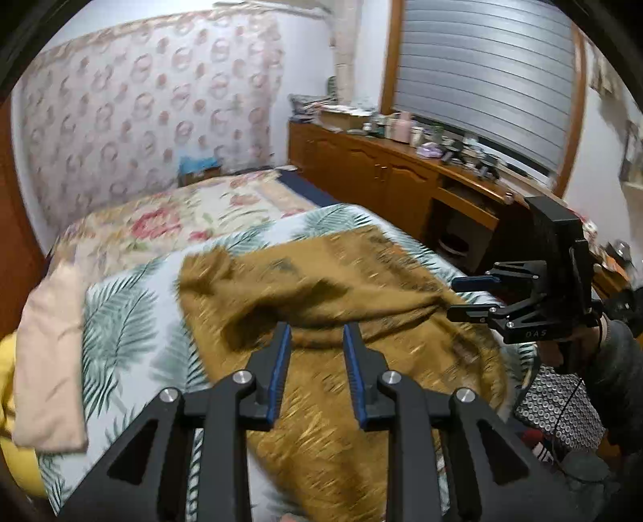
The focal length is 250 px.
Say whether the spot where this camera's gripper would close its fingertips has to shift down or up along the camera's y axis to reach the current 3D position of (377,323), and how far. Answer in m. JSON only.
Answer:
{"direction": "down", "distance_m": 0.024}

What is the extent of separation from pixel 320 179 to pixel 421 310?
1.925 m

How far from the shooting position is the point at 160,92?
47.69 inches

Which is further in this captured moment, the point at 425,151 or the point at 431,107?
the point at 431,107

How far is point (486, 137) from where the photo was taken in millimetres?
1210

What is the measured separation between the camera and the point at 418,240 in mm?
1441

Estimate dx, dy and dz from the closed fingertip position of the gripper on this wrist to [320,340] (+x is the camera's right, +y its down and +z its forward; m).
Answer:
(0.002, 0.038, 0.107)

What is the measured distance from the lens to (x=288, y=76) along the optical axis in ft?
5.762

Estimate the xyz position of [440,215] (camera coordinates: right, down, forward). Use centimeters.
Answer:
(77.1, -32.4, 141.2)

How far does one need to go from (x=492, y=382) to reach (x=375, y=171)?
1.523 meters

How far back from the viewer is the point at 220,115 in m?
1.631

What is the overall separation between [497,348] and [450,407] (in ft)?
0.890

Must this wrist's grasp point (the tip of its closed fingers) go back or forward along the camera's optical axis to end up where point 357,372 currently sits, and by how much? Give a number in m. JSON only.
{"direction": "back", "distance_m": 0.047}

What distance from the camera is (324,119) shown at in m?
1.697

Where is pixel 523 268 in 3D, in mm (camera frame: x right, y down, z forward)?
(242, 2, 218)

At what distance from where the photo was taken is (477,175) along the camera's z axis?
1142 millimetres

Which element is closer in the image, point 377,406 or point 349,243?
point 377,406

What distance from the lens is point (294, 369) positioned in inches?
8.39

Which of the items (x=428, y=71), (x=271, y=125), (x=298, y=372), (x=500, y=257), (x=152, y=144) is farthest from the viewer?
(x=271, y=125)

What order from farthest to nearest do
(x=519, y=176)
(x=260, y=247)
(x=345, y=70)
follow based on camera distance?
(x=345, y=70)
(x=519, y=176)
(x=260, y=247)

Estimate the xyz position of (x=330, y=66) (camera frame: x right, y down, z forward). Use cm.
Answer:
(11.6, -202.4, 188.5)

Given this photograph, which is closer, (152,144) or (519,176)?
(519,176)

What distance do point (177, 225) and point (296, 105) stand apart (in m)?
1.689

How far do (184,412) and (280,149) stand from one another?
2.444 metres

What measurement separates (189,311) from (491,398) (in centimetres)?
35.4

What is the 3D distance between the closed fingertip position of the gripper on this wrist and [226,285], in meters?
0.150

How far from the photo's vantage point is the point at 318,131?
1.801 meters
